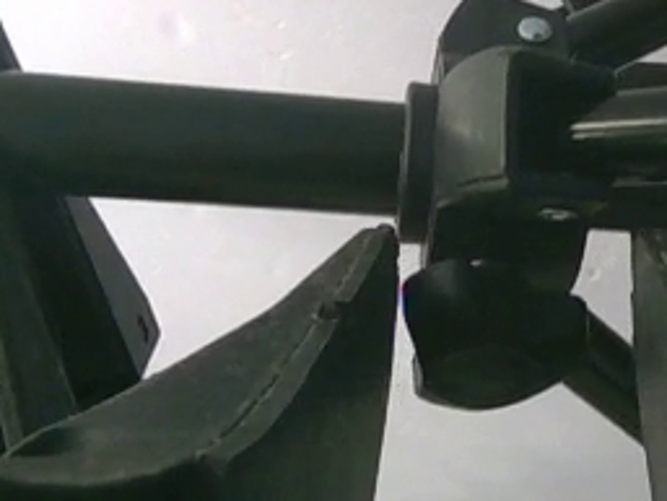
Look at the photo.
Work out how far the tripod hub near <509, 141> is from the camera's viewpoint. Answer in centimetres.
It's about 13.5 cm away.
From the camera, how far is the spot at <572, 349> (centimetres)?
It's 14.6 cm away.
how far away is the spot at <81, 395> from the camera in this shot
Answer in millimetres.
About 191 mm from the camera.
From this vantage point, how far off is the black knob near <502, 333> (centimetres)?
It's about 14.3 cm away.
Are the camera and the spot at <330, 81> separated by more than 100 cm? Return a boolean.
False
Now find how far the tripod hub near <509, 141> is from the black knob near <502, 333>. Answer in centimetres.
I get 2.7 cm.
